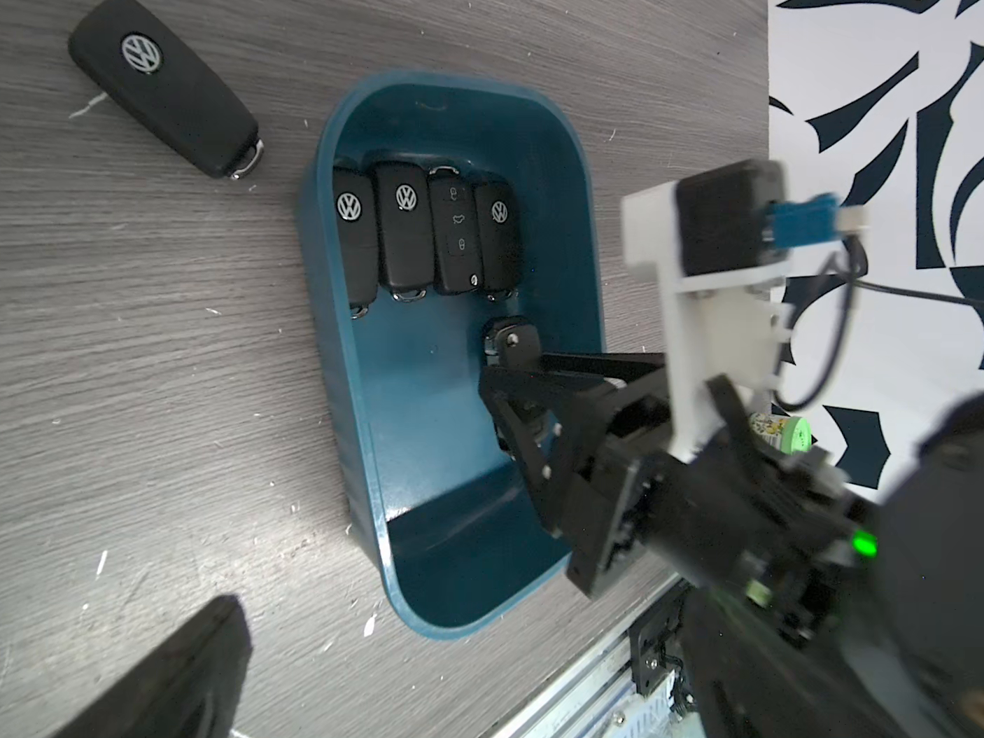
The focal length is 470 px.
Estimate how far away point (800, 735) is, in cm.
6.7
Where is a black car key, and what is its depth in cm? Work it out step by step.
Position in the image: (129, 52)
Endpoints: (141, 122), (200, 58)
Size in pixels = √((200 - 141)² + (122 - 58)²) = 87 px
Real size ≈ 3.5 cm
Depth = focal length · real size / size in pixels = 470 · 3.5 / 87 = 18.9 cm
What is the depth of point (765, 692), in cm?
7.5
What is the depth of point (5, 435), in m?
0.17
